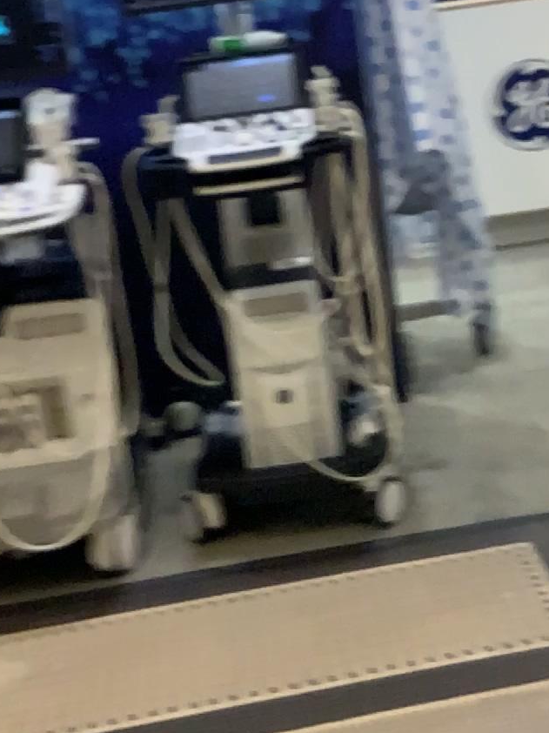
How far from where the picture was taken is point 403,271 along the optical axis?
14.8ft

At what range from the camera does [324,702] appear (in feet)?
9.33

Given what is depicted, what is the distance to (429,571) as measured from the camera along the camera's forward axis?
3323mm

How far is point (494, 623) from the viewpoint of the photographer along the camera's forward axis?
3035 millimetres

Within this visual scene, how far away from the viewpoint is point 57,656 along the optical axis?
3189mm

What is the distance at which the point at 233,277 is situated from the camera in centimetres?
360

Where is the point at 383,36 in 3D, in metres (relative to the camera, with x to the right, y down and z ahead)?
(0.33, -1.00, 4.15)

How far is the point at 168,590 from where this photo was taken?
3388 millimetres

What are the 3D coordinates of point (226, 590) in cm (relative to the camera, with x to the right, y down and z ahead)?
(-11, 52, 337)

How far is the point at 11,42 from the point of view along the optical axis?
134 inches

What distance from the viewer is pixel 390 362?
4415mm

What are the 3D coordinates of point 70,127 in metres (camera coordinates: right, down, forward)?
(-0.51, -0.59, 3.47)
